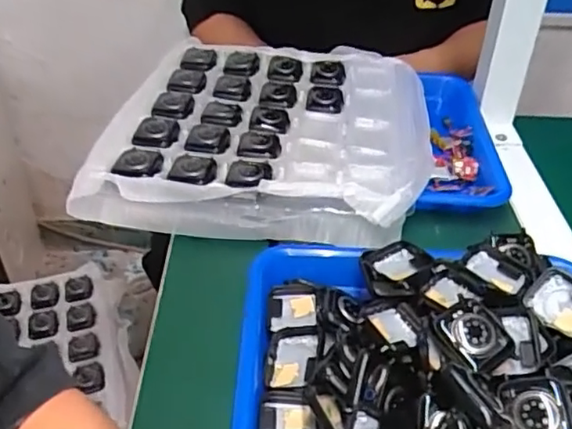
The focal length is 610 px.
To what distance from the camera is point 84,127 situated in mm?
1393

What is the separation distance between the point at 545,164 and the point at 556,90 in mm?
696

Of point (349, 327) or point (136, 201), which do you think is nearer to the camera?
point (349, 327)

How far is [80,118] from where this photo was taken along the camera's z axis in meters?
1.38

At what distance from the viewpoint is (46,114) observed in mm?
1381

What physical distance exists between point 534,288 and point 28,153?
1.27m

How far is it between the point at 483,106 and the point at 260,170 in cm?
26.4

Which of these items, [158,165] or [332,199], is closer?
[332,199]

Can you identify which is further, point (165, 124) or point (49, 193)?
point (49, 193)

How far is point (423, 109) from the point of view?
0.62 meters

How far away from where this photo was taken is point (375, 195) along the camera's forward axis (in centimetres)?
48.4

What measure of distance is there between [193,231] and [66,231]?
43.81 inches

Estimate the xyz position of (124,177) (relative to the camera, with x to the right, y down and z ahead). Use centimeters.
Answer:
(-13.1, -3.0, 49.5)

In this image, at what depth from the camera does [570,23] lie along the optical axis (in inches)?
45.40

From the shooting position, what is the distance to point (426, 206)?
526 millimetres

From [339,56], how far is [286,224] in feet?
0.95

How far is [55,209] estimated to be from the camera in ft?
4.85

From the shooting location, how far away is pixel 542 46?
121.4 cm

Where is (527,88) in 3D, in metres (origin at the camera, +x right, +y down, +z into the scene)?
(0.533, -0.277, 1.349)

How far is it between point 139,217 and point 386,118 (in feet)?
0.89

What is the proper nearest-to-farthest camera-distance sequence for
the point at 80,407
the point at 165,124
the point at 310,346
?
1. the point at 80,407
2. the point at 310,346
3. the point at 165,124

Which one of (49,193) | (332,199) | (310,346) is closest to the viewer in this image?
(310,346)

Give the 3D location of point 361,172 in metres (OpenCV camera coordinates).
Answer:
(0.064, -0.035, 0.518)
